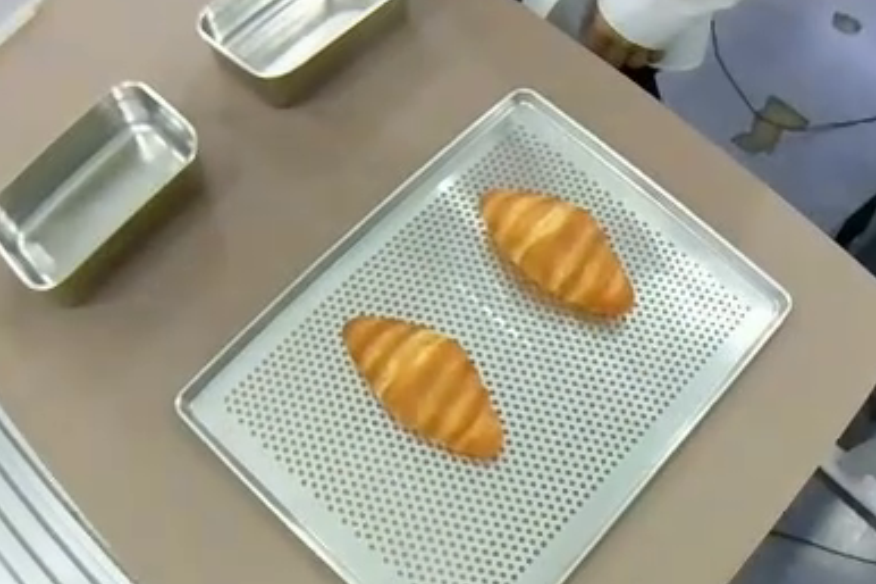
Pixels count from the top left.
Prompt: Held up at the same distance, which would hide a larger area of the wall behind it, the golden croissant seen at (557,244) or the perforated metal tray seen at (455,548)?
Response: the perforated metal tray

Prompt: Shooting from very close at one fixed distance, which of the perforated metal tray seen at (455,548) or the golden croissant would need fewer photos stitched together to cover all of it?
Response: the golden croissant

